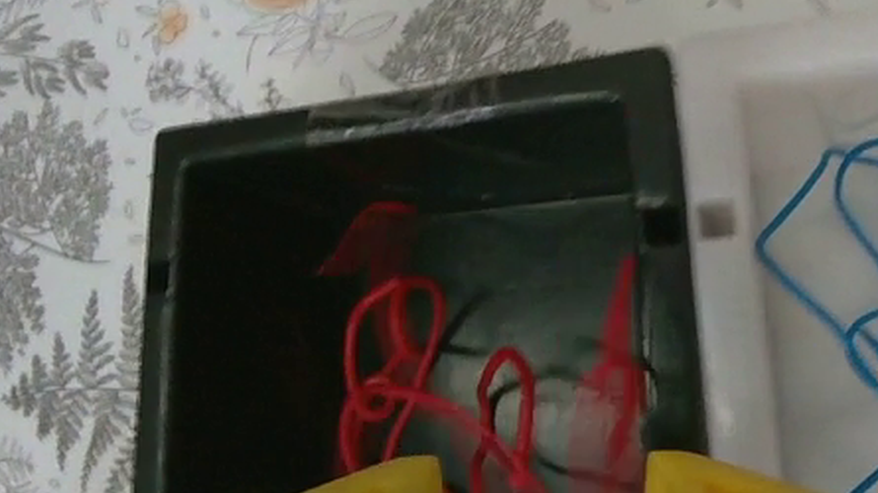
In the wrist camera image, does the black bin at [214, 314] need to be moved right or left to be at the white bin at [727, 255]?

right

Would a 20mm forward shift leave the gripper's fingertips beyond the white bin at [727, 255]? Write 1 for yes and 0 for no.

0

